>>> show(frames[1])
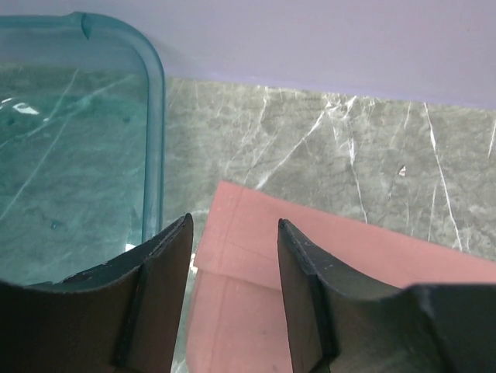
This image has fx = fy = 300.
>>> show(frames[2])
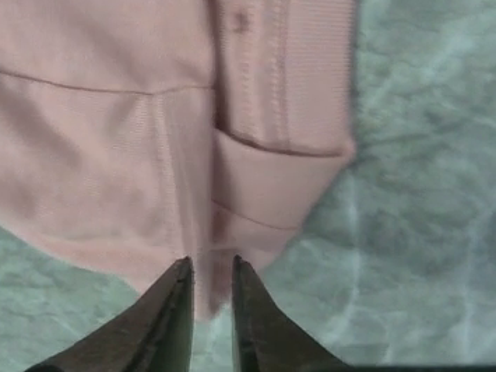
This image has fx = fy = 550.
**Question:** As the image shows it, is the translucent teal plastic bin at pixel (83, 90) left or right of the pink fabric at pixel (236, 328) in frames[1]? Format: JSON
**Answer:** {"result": "left"}

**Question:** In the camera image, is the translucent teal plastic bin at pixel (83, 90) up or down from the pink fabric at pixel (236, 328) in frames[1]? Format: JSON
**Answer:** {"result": "up"}

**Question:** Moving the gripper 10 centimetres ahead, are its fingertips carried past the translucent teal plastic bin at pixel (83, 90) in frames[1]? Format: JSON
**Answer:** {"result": false}

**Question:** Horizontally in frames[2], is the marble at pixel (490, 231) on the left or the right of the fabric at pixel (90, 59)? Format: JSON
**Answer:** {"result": "right"}

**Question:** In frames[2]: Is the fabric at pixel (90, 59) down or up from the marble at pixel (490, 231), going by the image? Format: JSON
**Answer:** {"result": "up"}

